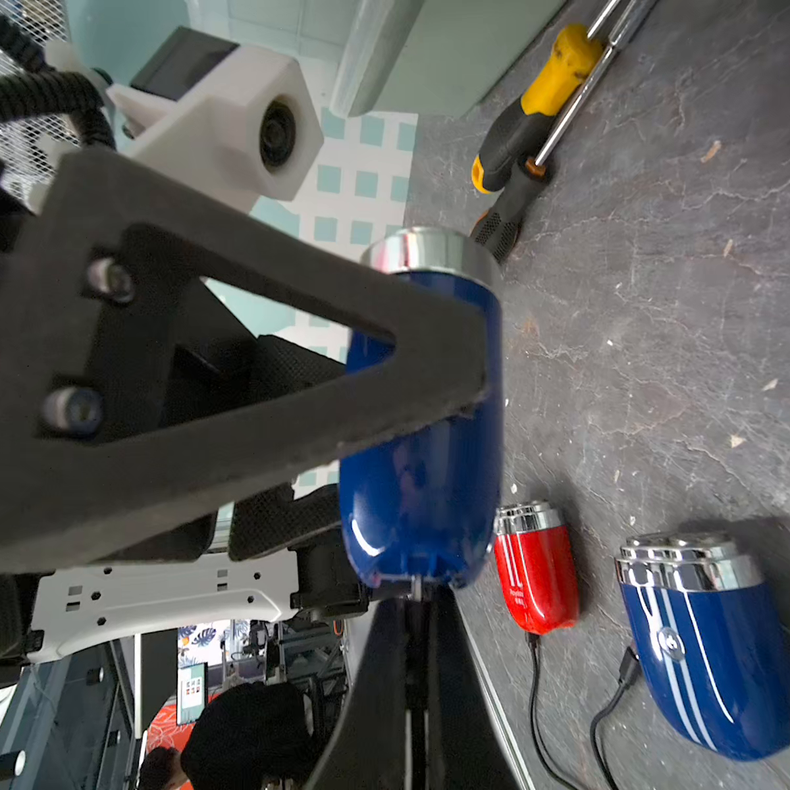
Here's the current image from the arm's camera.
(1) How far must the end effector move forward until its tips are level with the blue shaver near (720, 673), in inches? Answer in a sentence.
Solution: Measured along the approach axis, the fingertips are short of the blue shaver near (720, 673) by 1.4 inches.
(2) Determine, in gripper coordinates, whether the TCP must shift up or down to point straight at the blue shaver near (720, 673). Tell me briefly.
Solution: It's down in the gripper's frame.
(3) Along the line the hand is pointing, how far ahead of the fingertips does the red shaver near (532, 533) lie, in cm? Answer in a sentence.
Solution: The along-axis distance from the fingertips to the red shaver near (532, 533) works out to 13.4 centimeters.
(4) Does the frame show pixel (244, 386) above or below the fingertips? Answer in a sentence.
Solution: In the frame, pixel (244, 386) is above the fingertips.
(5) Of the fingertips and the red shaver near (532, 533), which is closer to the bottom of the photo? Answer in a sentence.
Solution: The fingertips are nearer the bottom of the photo than the red shaver near (532, 533).
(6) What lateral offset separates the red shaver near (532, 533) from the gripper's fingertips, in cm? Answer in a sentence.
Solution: To line the gripper up with the red shaver near (532, 533), it needs to move 7.1 centimeters right.
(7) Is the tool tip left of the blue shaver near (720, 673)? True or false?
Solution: True
